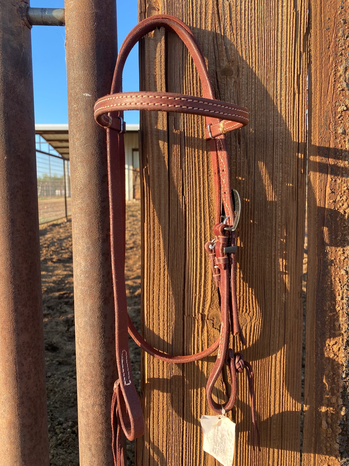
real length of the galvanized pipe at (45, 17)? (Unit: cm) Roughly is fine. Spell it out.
five centimetres
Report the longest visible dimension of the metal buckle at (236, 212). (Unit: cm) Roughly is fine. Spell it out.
five centimetres
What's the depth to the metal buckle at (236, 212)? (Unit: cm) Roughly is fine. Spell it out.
fifty-one centimetres
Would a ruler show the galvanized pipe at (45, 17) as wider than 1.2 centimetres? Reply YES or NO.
YES
